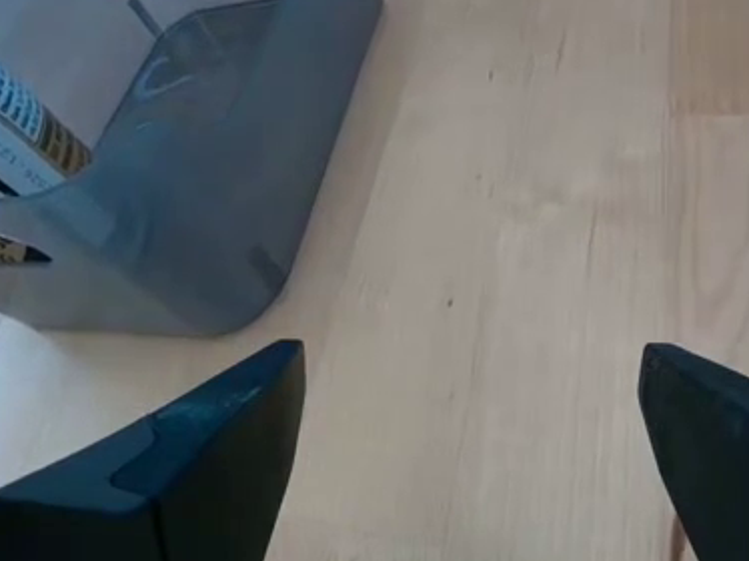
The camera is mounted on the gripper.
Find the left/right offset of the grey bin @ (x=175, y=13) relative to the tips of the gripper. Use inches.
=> Left 5 inches
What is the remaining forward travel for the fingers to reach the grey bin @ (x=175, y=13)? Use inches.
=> 10 inches
